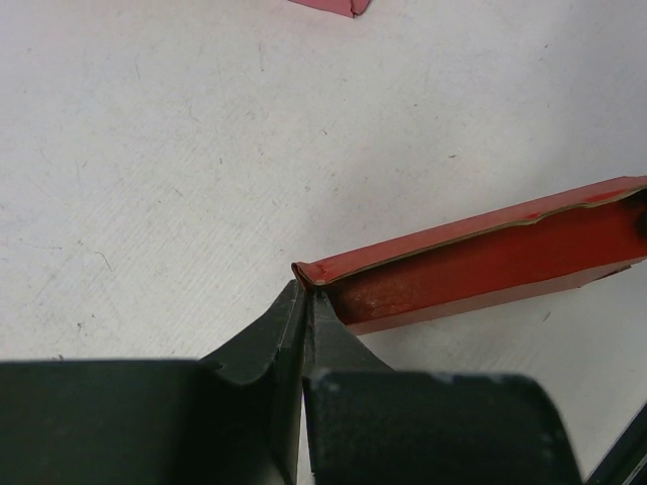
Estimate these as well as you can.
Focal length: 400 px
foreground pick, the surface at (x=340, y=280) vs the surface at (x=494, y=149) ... the surface at (x=340, y=280)
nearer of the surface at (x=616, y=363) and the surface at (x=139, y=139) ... the surface at (x=616, y=363)
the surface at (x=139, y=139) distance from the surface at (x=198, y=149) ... 50 mm
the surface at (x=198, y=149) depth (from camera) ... 270 mm
